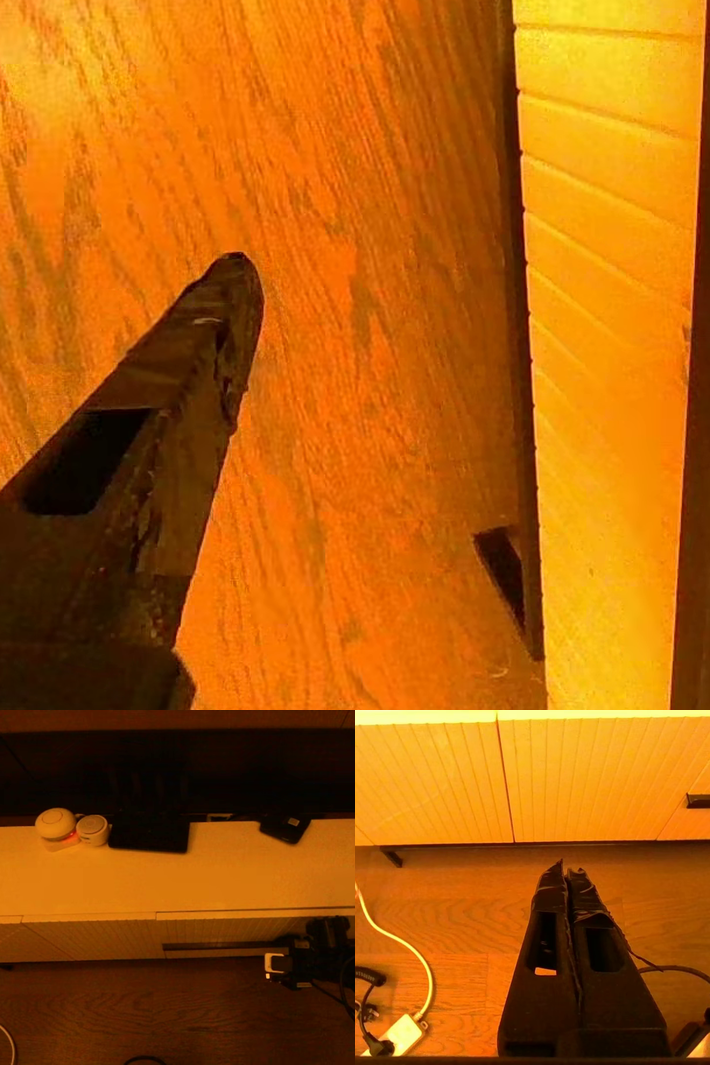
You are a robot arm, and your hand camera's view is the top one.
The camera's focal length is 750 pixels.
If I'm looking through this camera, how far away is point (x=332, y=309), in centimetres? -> approximately 40.6 cm
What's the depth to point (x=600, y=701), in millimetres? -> approximately 299 mm
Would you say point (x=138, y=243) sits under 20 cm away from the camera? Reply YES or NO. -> NO
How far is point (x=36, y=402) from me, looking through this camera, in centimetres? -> approximately 39.6 cm
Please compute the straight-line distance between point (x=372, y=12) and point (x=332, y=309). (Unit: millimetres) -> approximately 147 mm
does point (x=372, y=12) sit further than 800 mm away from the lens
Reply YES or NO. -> NO
